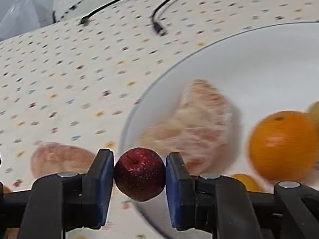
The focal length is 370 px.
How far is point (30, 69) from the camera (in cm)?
46.3
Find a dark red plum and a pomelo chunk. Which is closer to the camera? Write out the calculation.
Dark red plum: pixel (140, 173), depth ≈ 12.2 cm
Pomelo chunk: pixel (192, 124), depth ≈ 23.0 cm
Depths: 12.2 < 23.0
Answer: dark red plum
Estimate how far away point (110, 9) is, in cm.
55.8
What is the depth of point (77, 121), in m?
0.327
